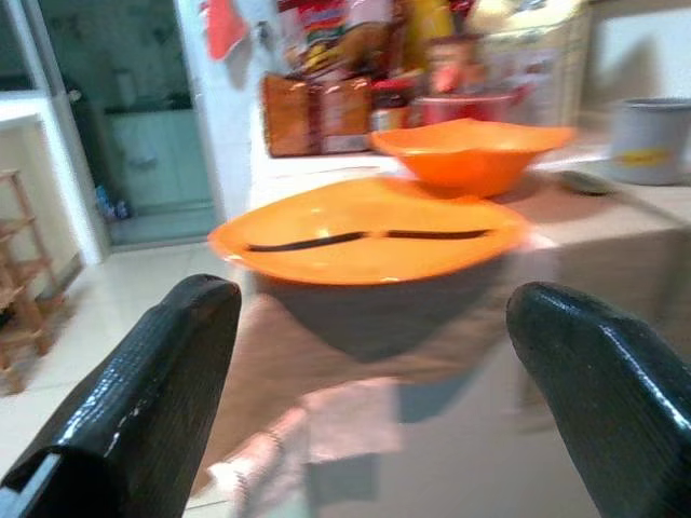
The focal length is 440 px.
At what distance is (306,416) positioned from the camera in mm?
322

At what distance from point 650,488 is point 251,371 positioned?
26.3 centimetres

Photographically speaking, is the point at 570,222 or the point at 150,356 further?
the point at 570,222

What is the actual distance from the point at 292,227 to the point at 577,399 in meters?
0.315

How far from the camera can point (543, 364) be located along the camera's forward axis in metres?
0.089

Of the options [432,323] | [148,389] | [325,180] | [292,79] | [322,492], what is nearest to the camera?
[148,389]

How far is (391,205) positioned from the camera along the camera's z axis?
0.419 m

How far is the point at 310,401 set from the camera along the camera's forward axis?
323 mm

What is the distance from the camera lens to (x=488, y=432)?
0.421 metres

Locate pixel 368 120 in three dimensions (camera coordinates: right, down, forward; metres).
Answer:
(0.029, -0.220, 0.694)

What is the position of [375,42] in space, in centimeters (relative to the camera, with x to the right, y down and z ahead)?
(3.7, -32.4, 65.1)

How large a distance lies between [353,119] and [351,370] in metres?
0.473

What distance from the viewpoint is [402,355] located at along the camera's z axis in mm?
330

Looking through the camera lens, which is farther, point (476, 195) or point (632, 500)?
point (476, 195)

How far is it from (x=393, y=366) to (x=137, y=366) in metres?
0.286

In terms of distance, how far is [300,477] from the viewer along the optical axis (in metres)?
0.331

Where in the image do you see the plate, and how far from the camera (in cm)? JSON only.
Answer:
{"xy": [367, 231], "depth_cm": 36.1}

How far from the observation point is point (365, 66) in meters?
0.672
